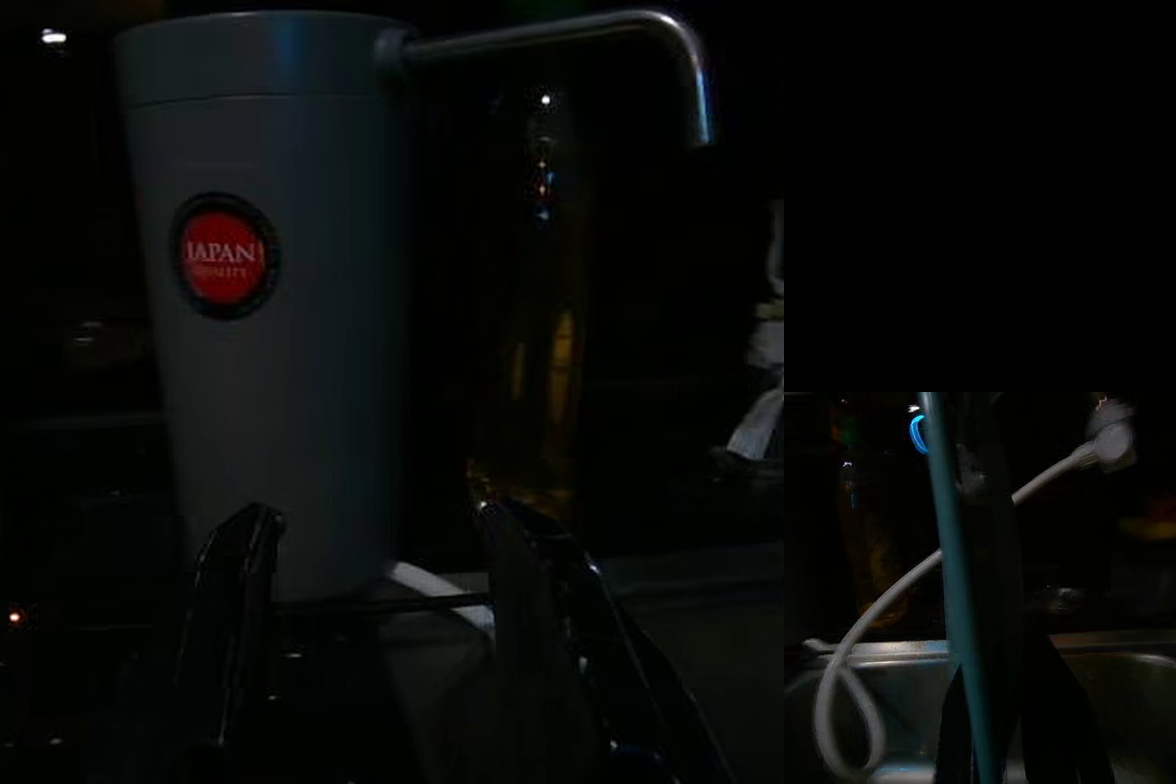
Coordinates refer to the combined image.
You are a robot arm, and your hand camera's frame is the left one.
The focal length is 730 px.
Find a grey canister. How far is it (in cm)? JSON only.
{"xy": [261, 285], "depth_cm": 28.0}
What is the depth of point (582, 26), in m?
0.219
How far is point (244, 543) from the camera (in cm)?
9.3
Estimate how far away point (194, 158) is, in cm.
26.9
